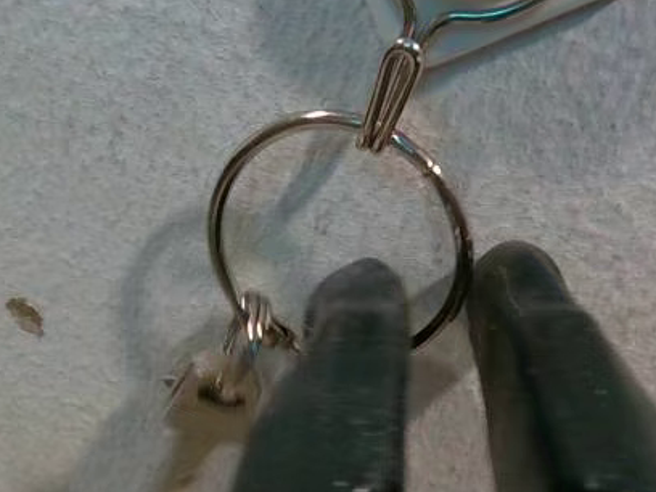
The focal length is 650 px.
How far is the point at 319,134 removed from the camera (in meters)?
0.109

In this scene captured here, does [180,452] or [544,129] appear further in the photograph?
[180,452]

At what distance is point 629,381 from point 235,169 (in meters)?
0.073

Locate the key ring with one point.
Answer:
[341, 230]

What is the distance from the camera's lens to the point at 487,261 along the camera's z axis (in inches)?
4.12

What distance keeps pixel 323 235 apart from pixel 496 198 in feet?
0.098

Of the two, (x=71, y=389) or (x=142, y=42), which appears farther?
(x=71, y=389)

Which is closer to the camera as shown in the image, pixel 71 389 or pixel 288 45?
pixel 288 45

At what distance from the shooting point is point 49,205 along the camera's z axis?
0.412 ft

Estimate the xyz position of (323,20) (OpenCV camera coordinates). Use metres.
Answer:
(-0.001, -0.036, 0.102)

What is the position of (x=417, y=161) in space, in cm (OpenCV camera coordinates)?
(1.5, -1.4, 10.5)

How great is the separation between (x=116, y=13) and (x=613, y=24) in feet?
0.260

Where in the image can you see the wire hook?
[401,74]

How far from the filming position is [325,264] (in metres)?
0.115

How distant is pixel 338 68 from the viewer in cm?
10.4

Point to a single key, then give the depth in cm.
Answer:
(195, 420), 12.9 cm

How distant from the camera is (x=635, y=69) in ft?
0.310

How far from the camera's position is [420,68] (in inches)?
3.85

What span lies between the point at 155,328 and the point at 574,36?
0.297 feet

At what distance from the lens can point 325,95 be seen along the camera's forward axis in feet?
0.348
